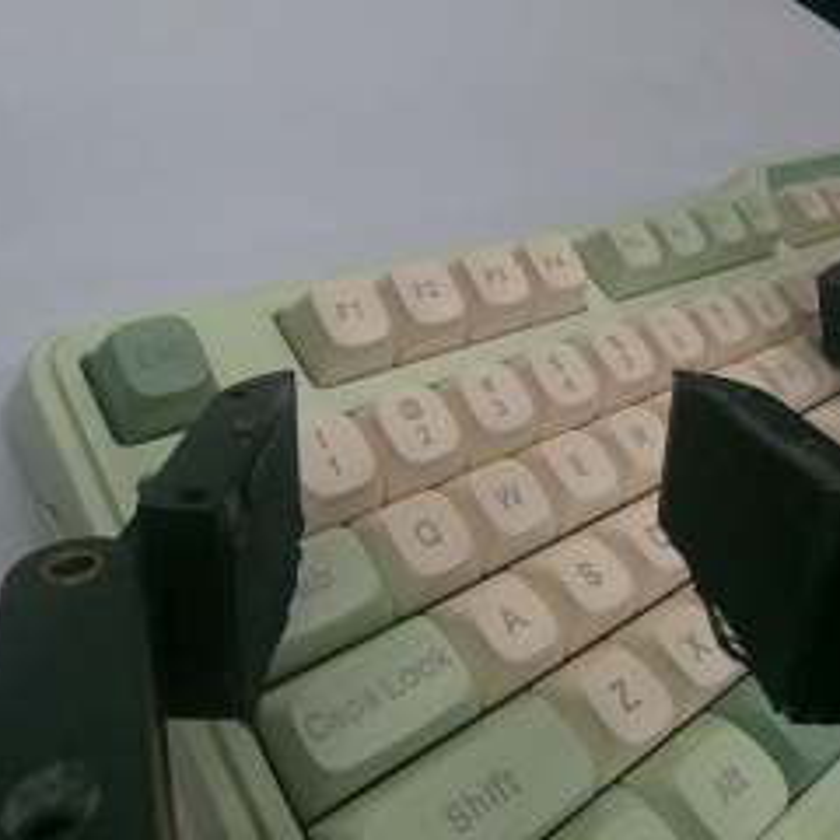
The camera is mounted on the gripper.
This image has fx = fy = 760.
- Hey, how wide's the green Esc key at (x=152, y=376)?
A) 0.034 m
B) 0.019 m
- B
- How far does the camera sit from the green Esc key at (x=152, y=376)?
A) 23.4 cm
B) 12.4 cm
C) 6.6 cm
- B
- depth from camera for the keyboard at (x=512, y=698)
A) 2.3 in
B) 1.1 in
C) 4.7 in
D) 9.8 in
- C
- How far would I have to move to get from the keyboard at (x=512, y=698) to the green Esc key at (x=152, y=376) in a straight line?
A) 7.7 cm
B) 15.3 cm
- A
